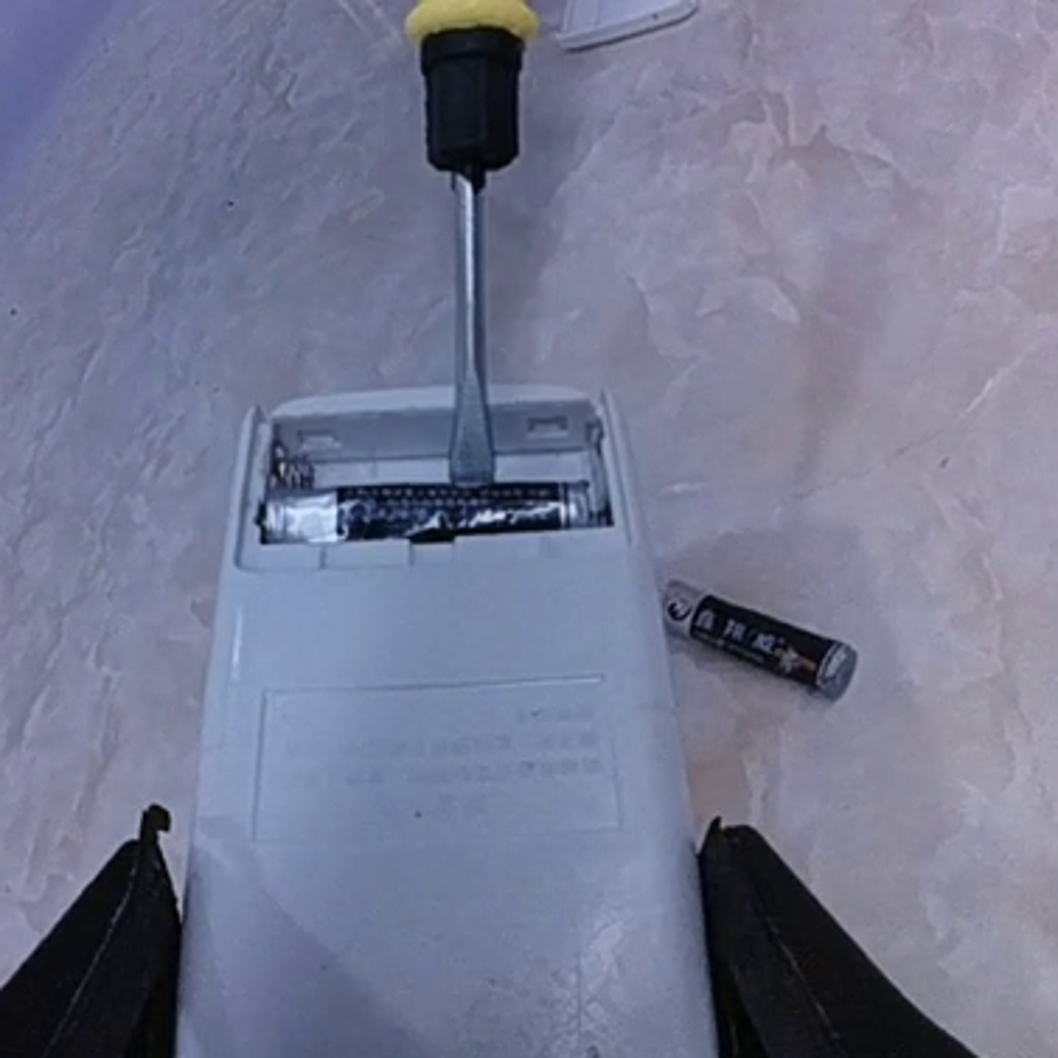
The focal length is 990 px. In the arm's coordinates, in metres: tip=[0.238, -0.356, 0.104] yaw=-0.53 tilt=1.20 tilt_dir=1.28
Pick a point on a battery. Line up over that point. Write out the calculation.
Battery: pixel (442, 512)
Spot straight below the gripper: (716, 944)
Error right in the image ≈ 0.000 m
Error up in the image ≈ 0.049 m
Image right, in the arm's axes = (cos(yaw), sin(yaw)) = (cos(-0.53), sin(-0.53)) = (0.863, -0.506)
Image up, in the arm's axes = (-sin(yaw), cos(yaw)) = (0.506, 0.863)
Move = error right * image right + error up * image up = 0.000 * (0.863, -0.506) + 0.049 * (0.506, 0.863) = (0.025, 0.042) m
Goal = tip + move = (0.238, -0.356) + (0.025, 0.042) = (0.263, -0.314) m
Distance to move = sqrt(0.025^2 + 0.042^2) = 0.049 m
Lined up before the move (within 0.02 m)? 0.049 >= 0.02, so no
